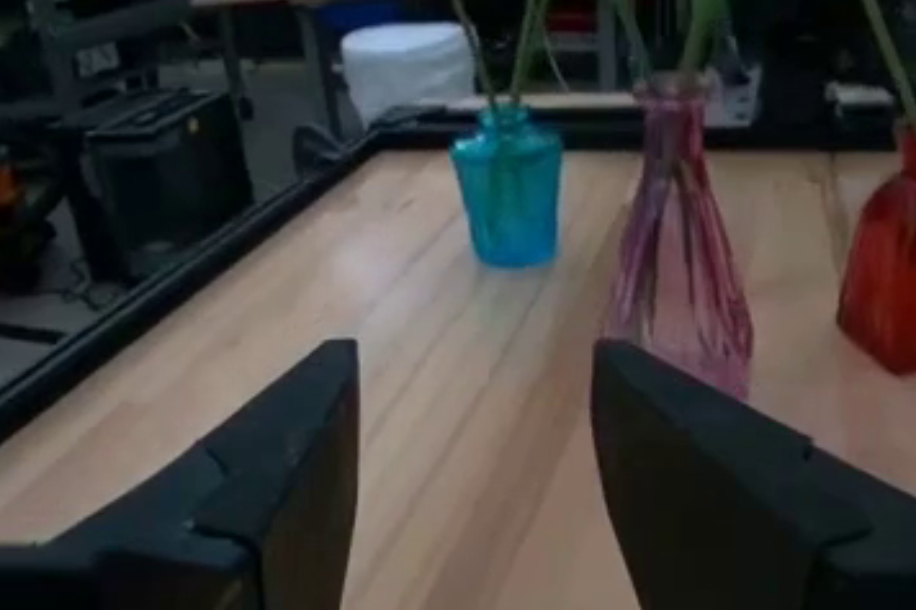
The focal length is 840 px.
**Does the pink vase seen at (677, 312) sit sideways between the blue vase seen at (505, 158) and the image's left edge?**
No.

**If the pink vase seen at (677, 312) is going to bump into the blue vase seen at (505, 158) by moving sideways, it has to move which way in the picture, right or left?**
Left.

